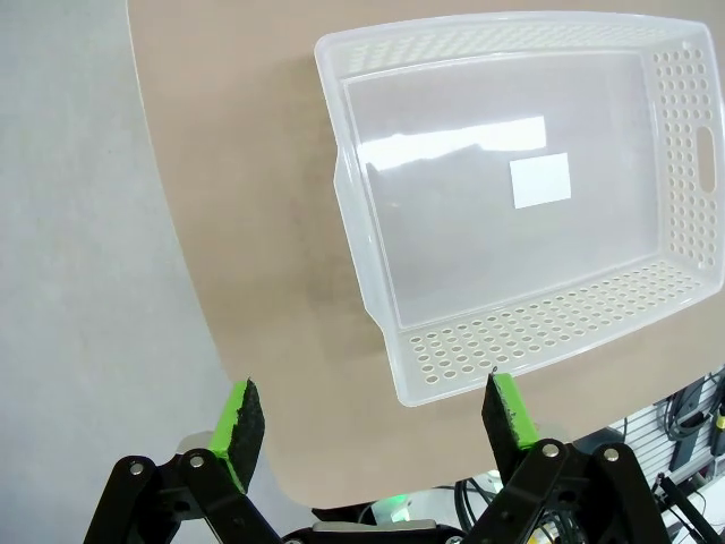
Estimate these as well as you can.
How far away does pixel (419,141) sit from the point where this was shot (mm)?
264 mm
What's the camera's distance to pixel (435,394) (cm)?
24.1 cm
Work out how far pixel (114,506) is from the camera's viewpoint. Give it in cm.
7.0 cm
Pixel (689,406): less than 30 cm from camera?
nope
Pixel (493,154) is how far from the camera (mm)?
272 mm
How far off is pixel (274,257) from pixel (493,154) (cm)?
17.0 cm
